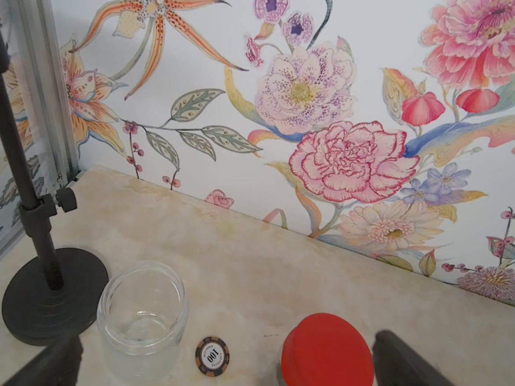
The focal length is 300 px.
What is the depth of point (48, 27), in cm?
40.3
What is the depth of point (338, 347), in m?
0.238
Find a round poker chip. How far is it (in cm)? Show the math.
Pixel: (213, 352)
Edge pixels: (195, 356), (229, 356)
Apparent size = 229 - 195 = 34 px
Real size ≈ 3.9 cm
Depth = focal length * real size / apparent size = 300 * 3.9 / 34 = 34.4 cm
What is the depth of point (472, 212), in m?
0.405
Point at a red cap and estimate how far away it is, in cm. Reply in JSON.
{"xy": [328, 363], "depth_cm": 23.0}
